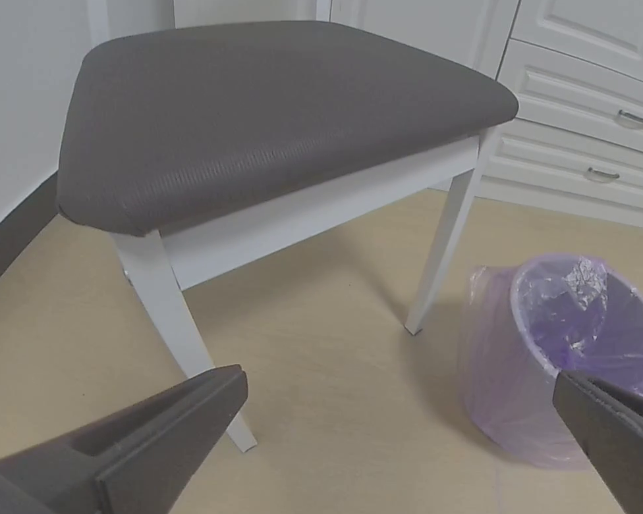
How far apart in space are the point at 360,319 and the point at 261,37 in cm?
47.1

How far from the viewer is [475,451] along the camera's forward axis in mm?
449

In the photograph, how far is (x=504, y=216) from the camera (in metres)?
0.839

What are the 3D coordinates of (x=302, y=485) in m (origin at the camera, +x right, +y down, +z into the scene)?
(-0.037, 0.311, 0.433)

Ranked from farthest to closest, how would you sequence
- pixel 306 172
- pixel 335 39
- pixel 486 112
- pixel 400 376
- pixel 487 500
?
pixel 400 376
pixel 487 500
pixel 335 39
pixel 486 112
pixel 306 172

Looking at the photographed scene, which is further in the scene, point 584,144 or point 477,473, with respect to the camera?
point 584,144

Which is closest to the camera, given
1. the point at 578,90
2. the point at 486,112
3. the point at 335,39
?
the point at 486,112

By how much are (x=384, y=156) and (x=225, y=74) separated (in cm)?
14.6

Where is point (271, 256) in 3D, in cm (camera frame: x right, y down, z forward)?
(-10.3, -0.1, 71.6)

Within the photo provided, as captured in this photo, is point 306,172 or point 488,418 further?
point 488,418

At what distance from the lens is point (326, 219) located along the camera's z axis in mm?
255

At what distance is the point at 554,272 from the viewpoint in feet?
1.244

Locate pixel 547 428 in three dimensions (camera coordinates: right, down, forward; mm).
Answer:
(240, 203, 313)

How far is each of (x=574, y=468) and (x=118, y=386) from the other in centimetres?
69.8

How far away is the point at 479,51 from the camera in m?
0.609

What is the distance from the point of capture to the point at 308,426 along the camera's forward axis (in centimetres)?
48.9

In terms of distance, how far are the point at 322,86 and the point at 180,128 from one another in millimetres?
111

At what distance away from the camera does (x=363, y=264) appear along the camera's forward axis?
0.709m

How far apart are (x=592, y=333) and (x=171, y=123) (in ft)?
1.699

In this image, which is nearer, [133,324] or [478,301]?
[478,301]

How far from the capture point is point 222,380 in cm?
9.7

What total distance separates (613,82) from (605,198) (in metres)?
0.369

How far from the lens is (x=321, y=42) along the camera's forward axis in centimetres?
33.7
